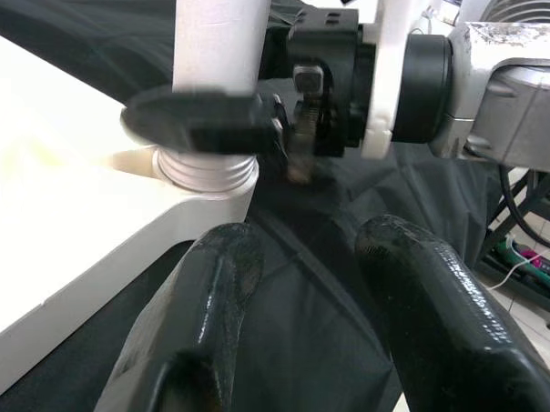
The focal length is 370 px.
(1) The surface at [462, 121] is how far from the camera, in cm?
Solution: Its depth is about 14.3 cm.
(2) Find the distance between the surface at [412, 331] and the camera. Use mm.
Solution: Maybe 67 mm.
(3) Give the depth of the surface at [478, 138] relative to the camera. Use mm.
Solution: It's 147 mm away.
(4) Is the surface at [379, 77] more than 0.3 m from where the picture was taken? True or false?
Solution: False.
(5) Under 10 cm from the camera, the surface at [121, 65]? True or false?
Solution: False.
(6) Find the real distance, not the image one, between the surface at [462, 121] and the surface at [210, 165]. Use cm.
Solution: 10.3 cm
